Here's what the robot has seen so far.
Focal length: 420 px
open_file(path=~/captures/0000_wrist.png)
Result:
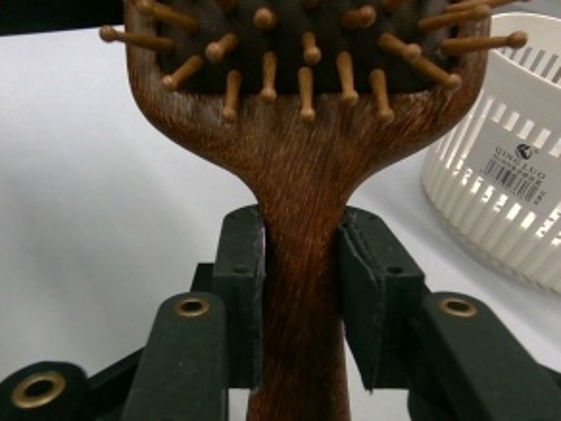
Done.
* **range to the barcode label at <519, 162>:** 0.208 m.
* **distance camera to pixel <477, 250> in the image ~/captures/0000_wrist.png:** 0.252 m.
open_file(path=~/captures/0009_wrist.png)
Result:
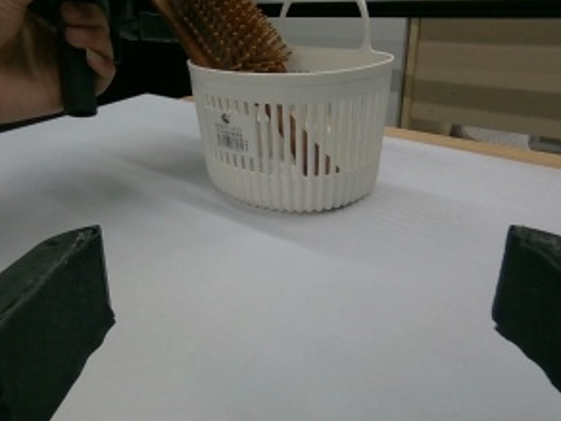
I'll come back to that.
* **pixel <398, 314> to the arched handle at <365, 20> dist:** 0.217 m.
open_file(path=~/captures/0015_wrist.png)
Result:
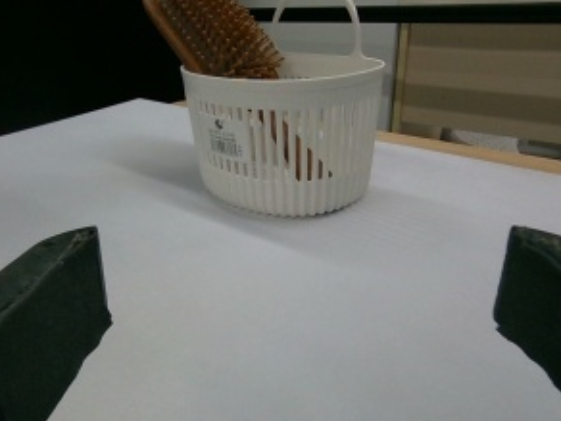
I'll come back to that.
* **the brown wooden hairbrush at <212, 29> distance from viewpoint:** 0.327 m.
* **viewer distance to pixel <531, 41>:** 1.198 m.
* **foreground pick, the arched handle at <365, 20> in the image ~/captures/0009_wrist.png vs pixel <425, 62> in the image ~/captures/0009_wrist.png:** The arched handle at <365, 20> in the image ~/captures/0009_wrist.png.
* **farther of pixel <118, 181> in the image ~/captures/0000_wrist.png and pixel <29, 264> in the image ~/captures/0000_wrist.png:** Pixel <118, 181> in the image ~/captures/0000_wrist.png.
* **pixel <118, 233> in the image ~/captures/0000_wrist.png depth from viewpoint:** 0.220 m.
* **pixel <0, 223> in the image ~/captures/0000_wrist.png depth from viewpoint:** 0.212 m.
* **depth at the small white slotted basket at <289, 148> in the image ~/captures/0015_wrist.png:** 0.286 m.
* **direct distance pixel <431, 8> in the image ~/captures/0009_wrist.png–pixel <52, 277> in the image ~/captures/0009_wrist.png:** 1.168 m.
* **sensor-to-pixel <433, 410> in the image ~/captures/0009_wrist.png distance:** 0.166 m.
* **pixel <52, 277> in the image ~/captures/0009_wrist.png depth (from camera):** 0.068 m.
